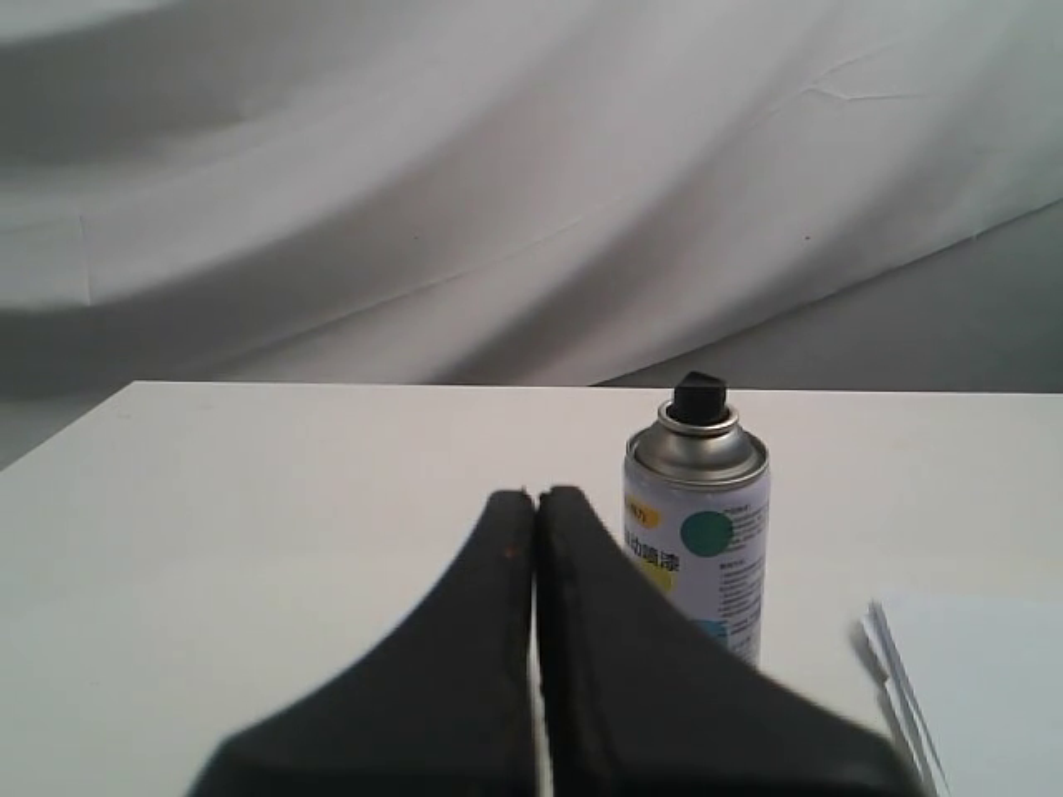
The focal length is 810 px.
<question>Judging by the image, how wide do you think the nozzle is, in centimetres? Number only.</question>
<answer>2.0</answer>
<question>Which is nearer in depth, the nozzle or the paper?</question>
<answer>nozzle</answer>
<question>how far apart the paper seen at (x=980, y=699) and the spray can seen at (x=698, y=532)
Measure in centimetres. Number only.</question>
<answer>18.5</answer>
